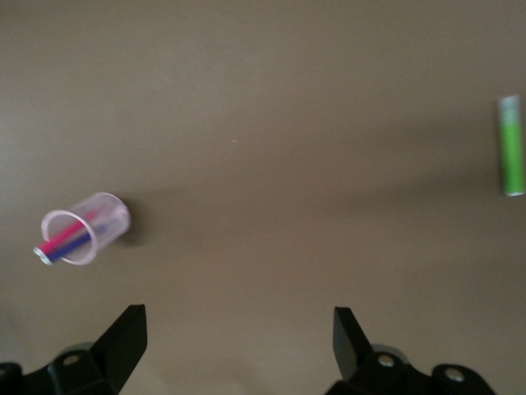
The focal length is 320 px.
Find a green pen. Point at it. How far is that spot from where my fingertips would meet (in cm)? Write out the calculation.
Where the fingertips would meet: at (244, 314), depth: about 16.4 cm
Green pen: at (512, 160), depth: about 41.7 cm
Ahead = object depth - fingertip depth = 41.7 - 16.4 = 25.3 cm
Right of the fingertips: about 33.9 cm
Down from the fingertips: about -11.0 cm
Total distance = sqrt(ahead^2 + right^2 + down^2) = sqrt(25.3^2 + 33.9^2 + (-11.0)^2) = 43.7 cm
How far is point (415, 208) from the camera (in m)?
0.466
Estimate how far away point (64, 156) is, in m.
0.550
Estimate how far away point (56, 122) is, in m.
0.531
